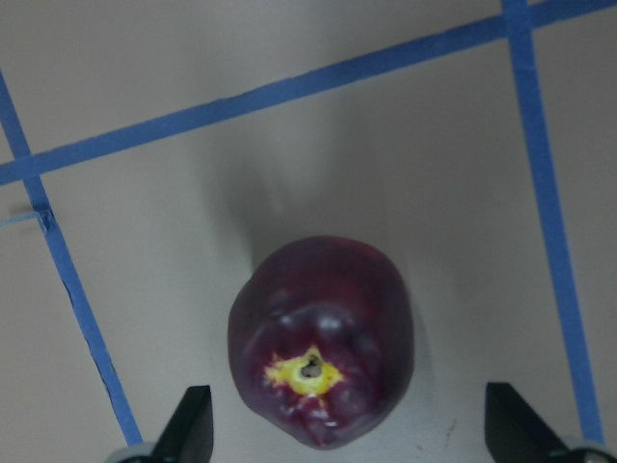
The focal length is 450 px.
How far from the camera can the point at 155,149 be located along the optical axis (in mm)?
215

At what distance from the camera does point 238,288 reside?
22.8 centimetres

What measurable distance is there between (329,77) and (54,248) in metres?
0.162

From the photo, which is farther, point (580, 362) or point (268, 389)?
point (580, 362)

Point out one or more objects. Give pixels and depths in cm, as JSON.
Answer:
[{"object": "apple", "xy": [324, 343], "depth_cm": 15.9}]

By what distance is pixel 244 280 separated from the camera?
227 mm

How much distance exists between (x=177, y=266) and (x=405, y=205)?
0.385 feet

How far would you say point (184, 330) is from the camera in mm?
235

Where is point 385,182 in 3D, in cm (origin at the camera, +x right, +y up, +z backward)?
(3.5, 2.4, -20.9)

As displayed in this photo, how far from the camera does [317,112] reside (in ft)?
0.674

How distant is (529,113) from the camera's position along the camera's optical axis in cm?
19.6

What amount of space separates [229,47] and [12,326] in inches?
7.36

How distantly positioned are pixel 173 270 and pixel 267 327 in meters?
0.085

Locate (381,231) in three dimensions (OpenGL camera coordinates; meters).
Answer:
(0.034, 0.001, -0.214)

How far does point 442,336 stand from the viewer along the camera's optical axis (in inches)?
8.78

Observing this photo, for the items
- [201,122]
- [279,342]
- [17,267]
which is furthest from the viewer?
[17,267]

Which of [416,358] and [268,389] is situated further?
[416,358]

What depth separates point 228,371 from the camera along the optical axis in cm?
23.9
